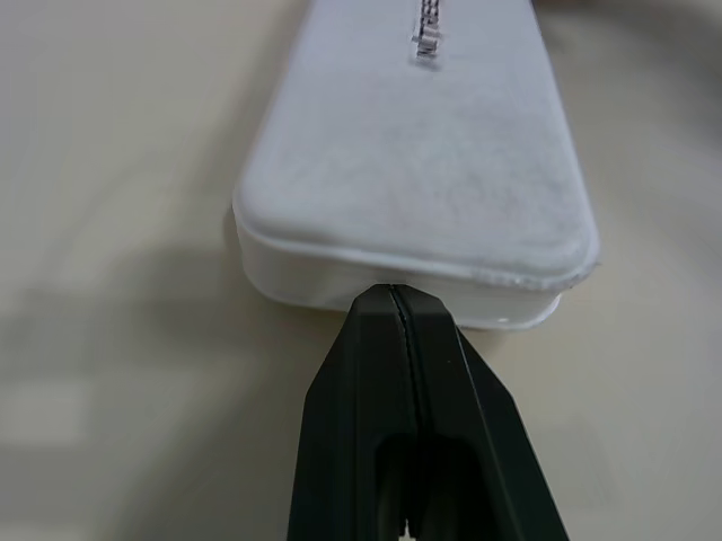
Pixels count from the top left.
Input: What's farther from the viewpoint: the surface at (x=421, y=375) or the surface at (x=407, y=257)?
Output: surface at (x=407, y=257)
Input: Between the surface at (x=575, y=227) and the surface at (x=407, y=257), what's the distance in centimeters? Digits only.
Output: 3.7
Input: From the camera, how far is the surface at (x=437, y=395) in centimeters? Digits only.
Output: 6.1
